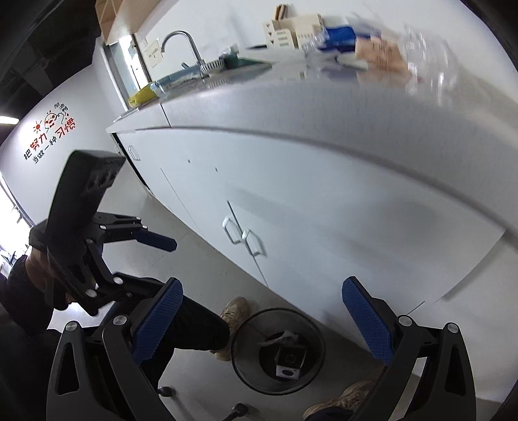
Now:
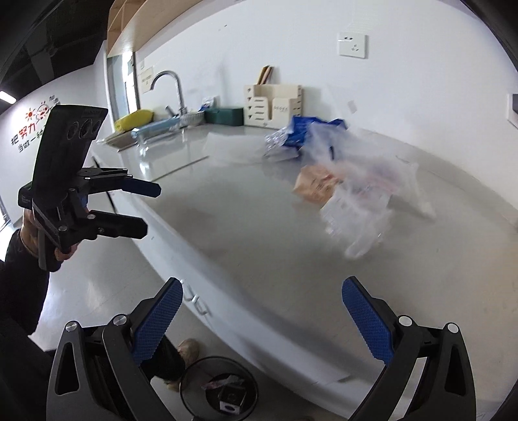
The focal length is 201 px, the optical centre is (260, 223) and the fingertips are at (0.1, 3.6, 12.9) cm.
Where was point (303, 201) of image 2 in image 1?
[369, 66]
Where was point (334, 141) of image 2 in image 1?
[376, 29]
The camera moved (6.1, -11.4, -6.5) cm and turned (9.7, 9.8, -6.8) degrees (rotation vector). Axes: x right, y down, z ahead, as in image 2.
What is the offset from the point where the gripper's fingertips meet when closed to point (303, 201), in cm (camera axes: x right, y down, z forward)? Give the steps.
Match in image 1: (369, 66)
Lens distortion: too large to triangulate
Depth ≈ 28.1 cm
Right of the camera = (x - centre x) * depth / focal length = (303 - 260) * 28.1 / 201 = 6.0 cm
Down from the camera = (y - centre y) * depth / focal length = (201 - 223) * 28.1 / 201 = -3.1 cm
From the fingertips = (right, down, depth) - fingertips = (6.0, -3.1, 28.1) - (0.1, 3.6, 12.9) = (5.9, -6.7, 15.2) cm
Between the fingers? no
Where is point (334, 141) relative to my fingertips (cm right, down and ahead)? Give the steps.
Match in image 1: (376, 29)
Lens distortion: too large to triangulate
Depth ≈ 29.5 cm
Right of the camera ≈ 12.2 cm
Down from the camera ≈ -13.6 cm
From the fingertips = (right, down, depth) - fingertips = (12.2, -13.6, 29.5) - (0.1, 3.6, 12.9) = (12.1, -17.2, 16.6) cm
Between the fingers? no
